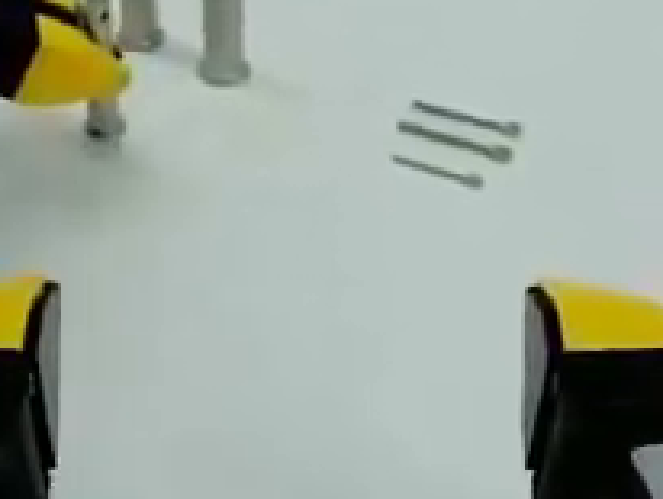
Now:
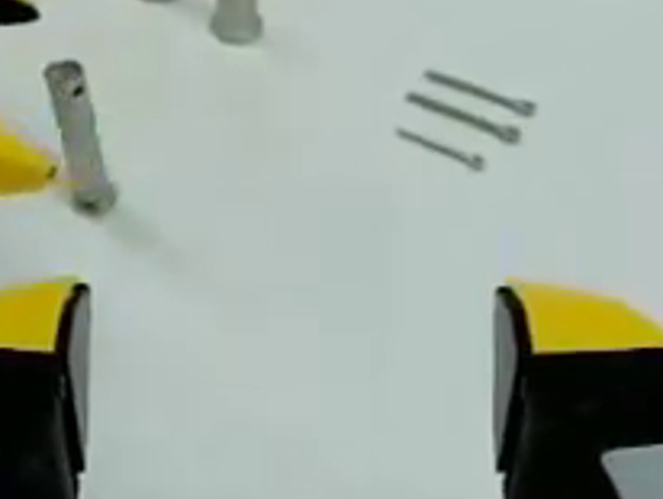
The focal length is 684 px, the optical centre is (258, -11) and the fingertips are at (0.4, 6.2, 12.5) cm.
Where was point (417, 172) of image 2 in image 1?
[413, 193]
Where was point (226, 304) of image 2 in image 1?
[239, 324]
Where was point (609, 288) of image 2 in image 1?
[634, 287]
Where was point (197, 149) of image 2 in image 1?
[196, 183]
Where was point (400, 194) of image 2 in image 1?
[397, 215]
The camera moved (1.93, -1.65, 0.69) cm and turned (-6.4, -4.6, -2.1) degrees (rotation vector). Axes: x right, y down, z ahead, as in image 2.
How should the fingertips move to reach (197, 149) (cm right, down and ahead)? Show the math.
Match in image 1: (196, 183)
Lens distortion: small
Corrected for the turn = (196, 183) rotated by (6.4, 4.6, 2.1) degrees = (246, 101)
Disparity in x = 246 - 197 = 49 px
Pixels from centre = 246 - 258 = -12 px
Depth = (focal length * move right - pixels from centre * move ahead) / disparity = (684 * 1.93 - (-12) * 0.69) / 49 = (1320.12 - (-8.28)) / 49 = 1328.4 / 49 = 27.1 cm
Right of the camera ≈ -2.4 cm
Down from the camera ≈ 6.5 cm
Offset = (right, down, depth) - fingertips = (-2.4, 6.5, 27.1) - (0.4, 6.2, 12.5) = (-2.8, 0.3, 14.6) cm
Between the fingers? no
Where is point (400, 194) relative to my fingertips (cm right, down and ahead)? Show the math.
Match in image 1: (397, 215)
Lens distortion: large, but it mostly cancels out here
Corrected for the turn = (397, 215) rotated by (6.4, 4.6, 2.1) degrees = (443, 142)
Disparity in y = 142 - 194 = -52 px
Pixels from centre = 142 - (-11) = 153 px
Depth = (focal length * move down - pixels from centre * move ahead) / disparity = (684 * (-1.65) - 153 * 0.69) / (-52) = (-1128.6 - 105.57) / (-52) = -1234.17 / (-52) = 23.7 cm
Right of the camera ≈ 5.2 cm
Down from the camera ≈ 7.5 cm
Offset = (right, down, depth) - fingertips = (5.2, 7.5, 23.7) - (0.4, 6.2, 12.5) = (4.8, 1.3, 11.2) cm
Between the fingers? no
